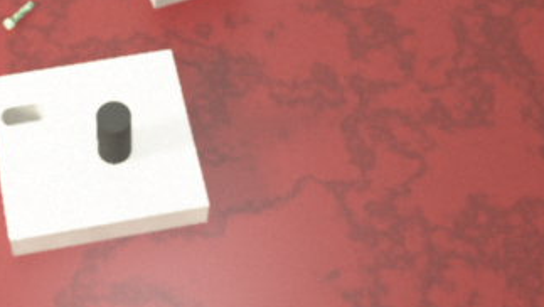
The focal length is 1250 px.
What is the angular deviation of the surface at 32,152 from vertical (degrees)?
90 deg

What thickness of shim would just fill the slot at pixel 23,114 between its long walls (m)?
0.018 metres

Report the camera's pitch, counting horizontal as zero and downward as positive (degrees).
61 deg

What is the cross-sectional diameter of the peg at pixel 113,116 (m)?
0.027 metres

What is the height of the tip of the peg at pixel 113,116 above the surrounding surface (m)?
0.051 metres

